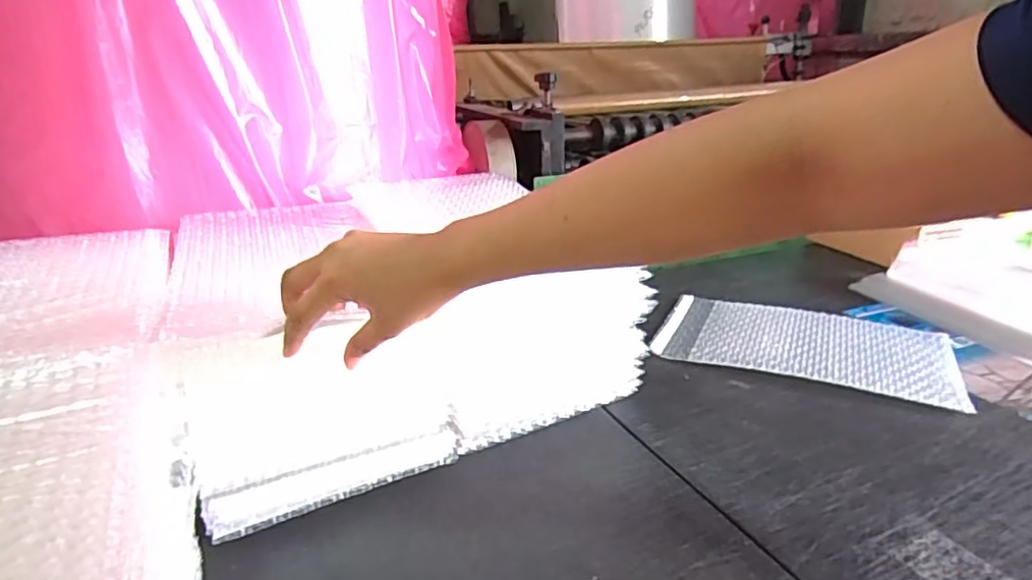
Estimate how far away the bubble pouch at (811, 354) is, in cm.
72.3
